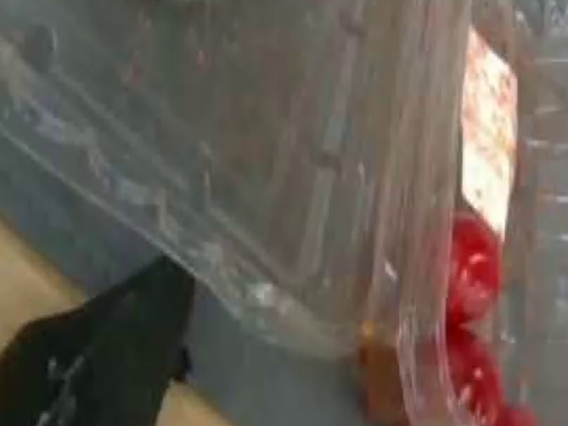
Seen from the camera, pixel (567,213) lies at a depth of 9in.
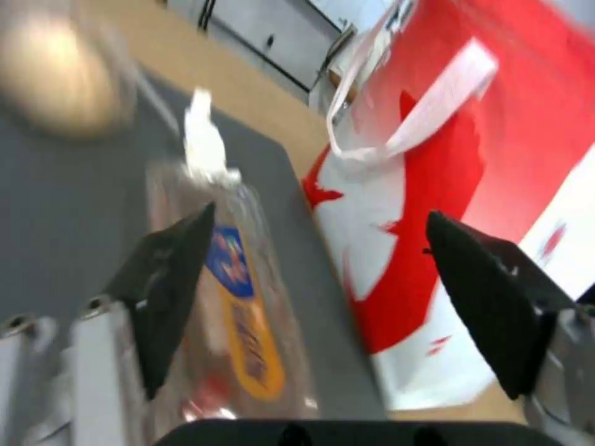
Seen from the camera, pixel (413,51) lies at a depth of 11in.
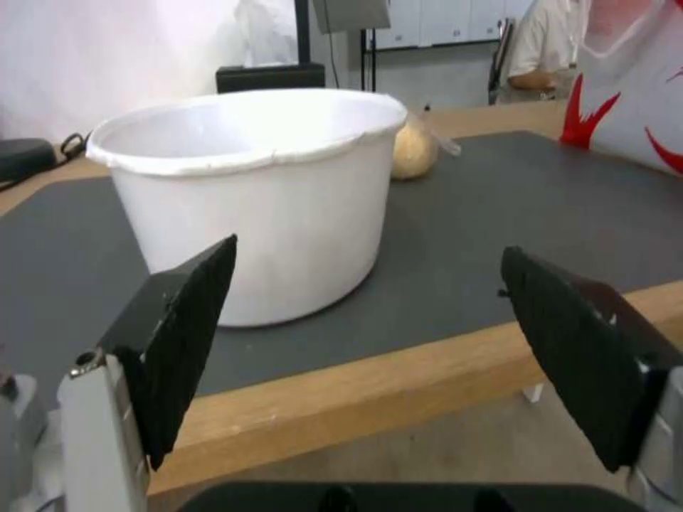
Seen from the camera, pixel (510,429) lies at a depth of 45in.
